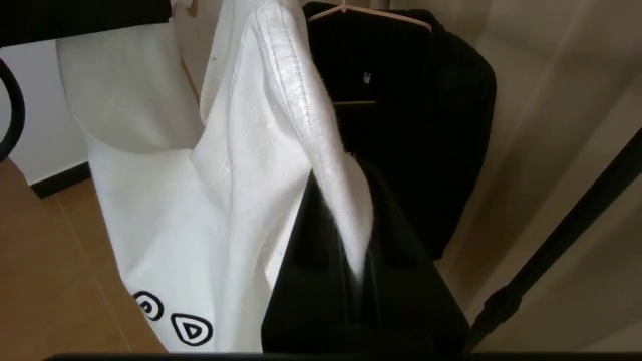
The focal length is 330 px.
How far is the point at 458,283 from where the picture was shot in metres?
0.97

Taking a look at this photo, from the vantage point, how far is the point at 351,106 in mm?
547

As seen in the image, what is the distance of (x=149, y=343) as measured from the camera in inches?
44.24

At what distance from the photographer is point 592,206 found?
0.987 ft

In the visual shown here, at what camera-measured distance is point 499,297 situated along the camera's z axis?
1.463 ft

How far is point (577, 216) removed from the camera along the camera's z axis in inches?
12.58

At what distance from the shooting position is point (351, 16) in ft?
1.45
